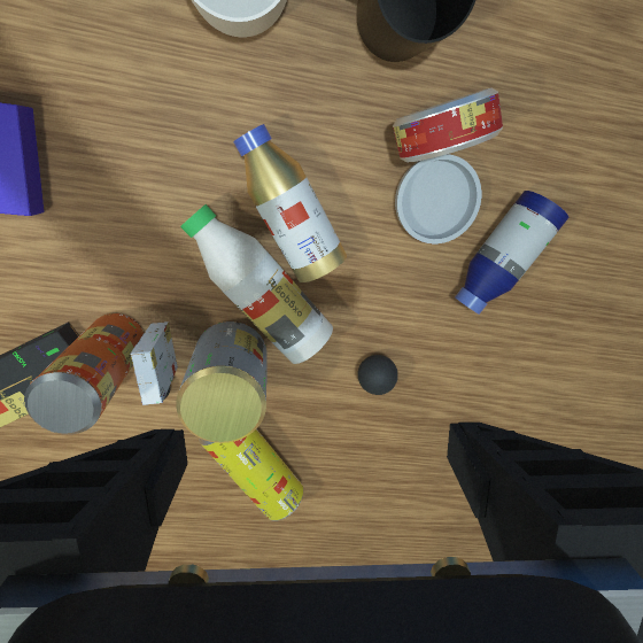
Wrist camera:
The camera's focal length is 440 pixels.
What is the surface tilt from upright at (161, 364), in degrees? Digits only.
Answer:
0
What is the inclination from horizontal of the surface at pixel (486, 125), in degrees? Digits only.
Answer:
21
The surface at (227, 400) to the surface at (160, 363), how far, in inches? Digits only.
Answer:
3.4
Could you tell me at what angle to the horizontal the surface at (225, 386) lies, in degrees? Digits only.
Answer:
0
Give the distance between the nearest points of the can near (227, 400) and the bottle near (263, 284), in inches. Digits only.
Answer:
0.4
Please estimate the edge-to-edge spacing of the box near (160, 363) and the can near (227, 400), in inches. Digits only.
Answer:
0.8
